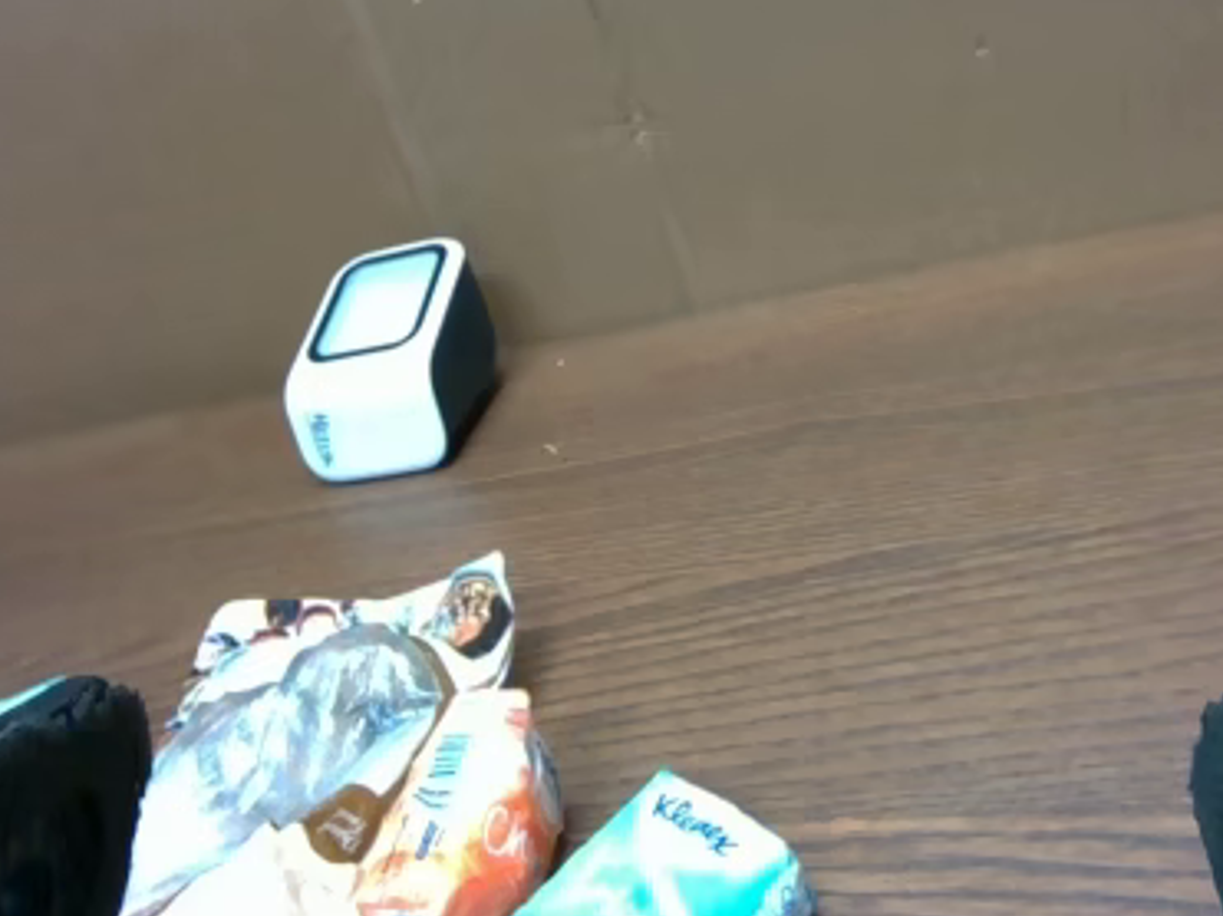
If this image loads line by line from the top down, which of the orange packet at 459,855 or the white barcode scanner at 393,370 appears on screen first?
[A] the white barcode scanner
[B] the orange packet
A
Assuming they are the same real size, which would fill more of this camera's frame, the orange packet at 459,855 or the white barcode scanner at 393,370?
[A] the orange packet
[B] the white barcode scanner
A
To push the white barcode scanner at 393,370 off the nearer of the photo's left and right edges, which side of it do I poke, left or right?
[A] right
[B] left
A
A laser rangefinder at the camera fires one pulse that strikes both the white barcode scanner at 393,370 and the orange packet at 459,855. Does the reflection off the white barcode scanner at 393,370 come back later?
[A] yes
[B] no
A
